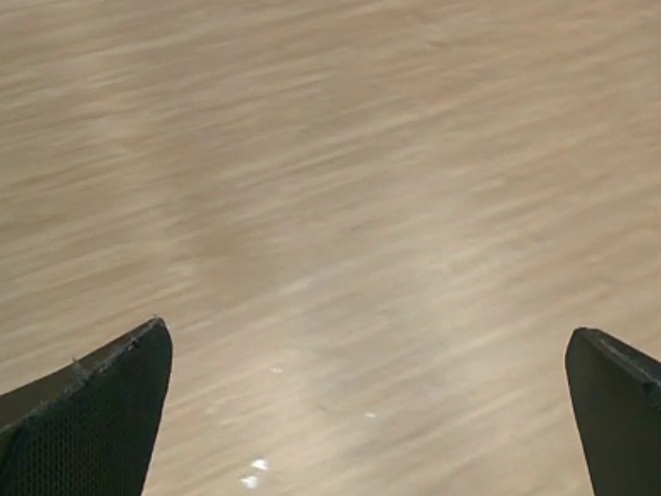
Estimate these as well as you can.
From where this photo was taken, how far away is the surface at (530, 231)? Around 39.8cm
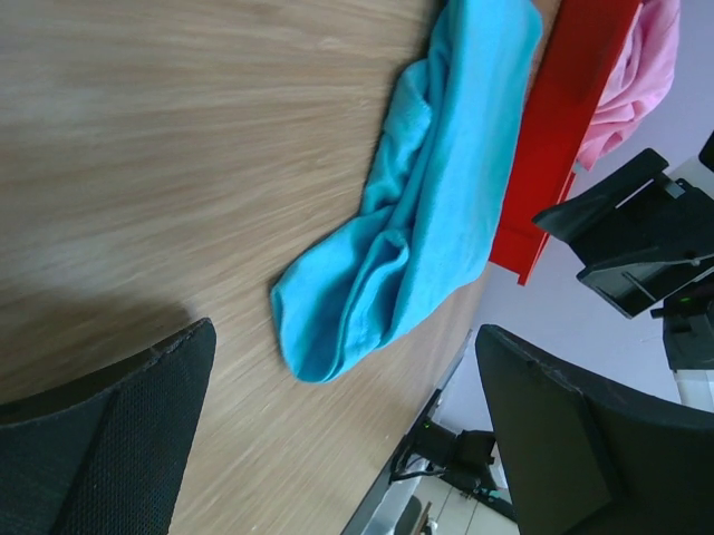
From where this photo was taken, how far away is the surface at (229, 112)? Around 12.8cm
